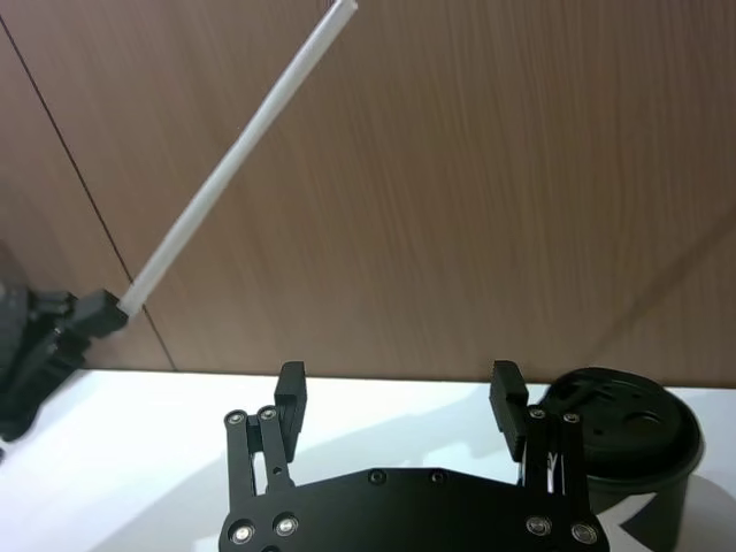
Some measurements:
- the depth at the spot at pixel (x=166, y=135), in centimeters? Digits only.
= 51.1
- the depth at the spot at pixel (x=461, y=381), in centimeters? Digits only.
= 50.6
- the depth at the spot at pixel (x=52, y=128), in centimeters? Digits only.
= 57.3
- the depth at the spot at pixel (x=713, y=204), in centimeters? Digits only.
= 33.9
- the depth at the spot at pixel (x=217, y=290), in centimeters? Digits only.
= 59.3
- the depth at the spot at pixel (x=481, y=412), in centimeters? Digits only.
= 44.6
